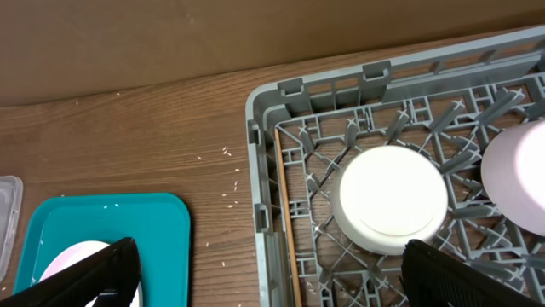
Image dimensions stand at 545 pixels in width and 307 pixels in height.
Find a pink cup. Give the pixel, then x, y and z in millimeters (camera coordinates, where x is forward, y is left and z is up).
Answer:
(519, 175), at (246, -224, -21)

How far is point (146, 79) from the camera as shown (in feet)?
1.579

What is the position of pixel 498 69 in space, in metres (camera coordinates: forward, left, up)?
(0.310, -0.259, 0.094)

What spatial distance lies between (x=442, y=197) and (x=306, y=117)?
0.193 meters

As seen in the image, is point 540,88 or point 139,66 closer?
point 540,88

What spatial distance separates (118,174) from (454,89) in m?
0.518

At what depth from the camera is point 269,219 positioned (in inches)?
11.79

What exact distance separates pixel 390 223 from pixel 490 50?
0.208 m

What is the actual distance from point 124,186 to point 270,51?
0.321 meters

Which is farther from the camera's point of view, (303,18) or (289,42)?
(289,42)

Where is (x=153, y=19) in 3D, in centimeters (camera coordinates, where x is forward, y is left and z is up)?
(34.5, 14.6, 16.7)

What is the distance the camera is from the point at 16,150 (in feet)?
1.774

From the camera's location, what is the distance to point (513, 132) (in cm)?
27.4

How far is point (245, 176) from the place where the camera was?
16.05 inches

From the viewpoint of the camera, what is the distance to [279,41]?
1.283 ft

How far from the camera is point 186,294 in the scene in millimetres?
374

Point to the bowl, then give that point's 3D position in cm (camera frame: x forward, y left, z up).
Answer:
(392, 198), at (26.3, -11.7, -4.4)

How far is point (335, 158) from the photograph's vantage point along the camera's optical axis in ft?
1.219
